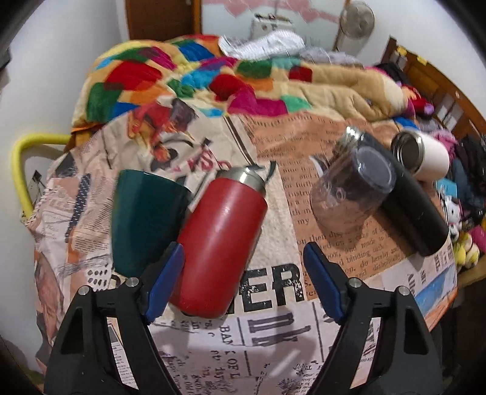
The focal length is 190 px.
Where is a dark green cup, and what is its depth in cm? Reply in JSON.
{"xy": [149, 203], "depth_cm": 12.9}
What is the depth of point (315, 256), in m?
0.10
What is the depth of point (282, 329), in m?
0.14
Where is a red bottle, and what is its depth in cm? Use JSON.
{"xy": [218, 238], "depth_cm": 13.1}
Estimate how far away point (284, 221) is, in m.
0.20
